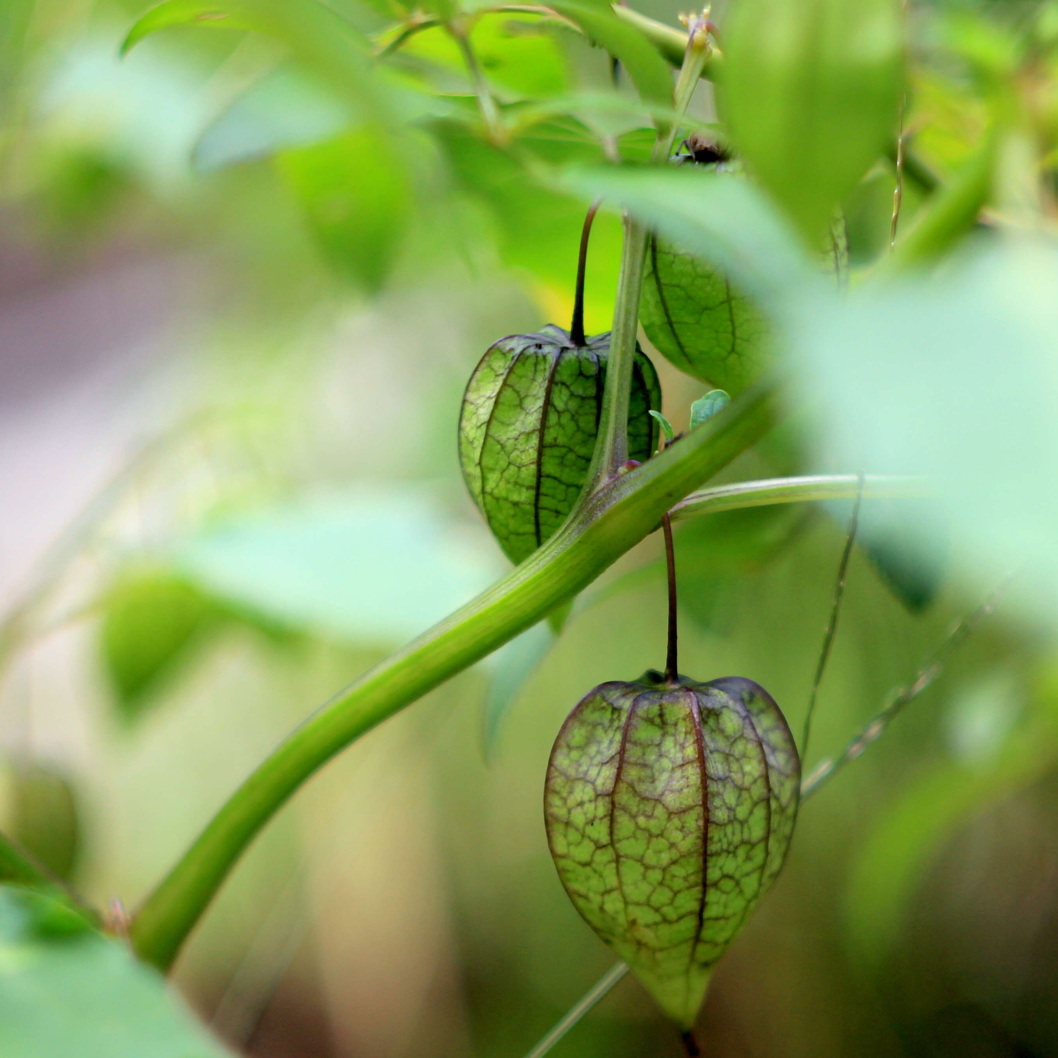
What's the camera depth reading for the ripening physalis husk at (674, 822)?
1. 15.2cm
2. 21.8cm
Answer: 1
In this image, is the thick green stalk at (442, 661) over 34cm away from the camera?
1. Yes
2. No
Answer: 2
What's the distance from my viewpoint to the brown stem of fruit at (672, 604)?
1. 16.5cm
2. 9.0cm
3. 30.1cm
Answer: 1
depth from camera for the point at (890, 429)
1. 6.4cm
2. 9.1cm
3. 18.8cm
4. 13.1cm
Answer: 2
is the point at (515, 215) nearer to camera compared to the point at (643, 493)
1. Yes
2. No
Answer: 2
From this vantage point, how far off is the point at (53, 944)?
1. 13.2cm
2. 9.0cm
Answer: 1
